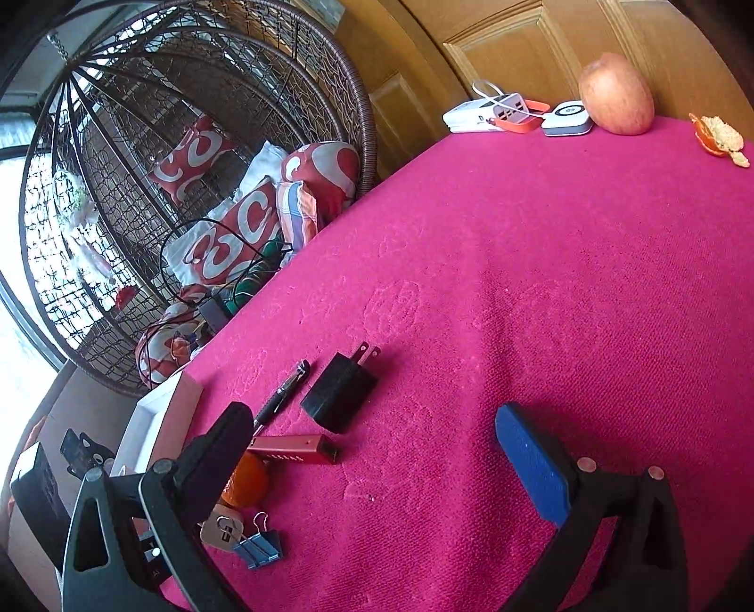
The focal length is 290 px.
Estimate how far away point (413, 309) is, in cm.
19.6
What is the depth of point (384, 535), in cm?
10.5
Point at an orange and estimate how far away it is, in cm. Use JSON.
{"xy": [247, 485], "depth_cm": 14.9}
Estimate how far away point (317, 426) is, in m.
0.18
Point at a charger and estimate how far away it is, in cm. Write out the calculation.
Position in the image: (344, 385)
Edge pixels: (324, 369), (366, 398)
Size in pixels = √((366 - 324)² + (398 - 369)²) = 51 px
Real size ≈ 3.1 cm
Distance = focal length × real size / size in pixels = 290 × 3.1 / 51 = 17.6 cm
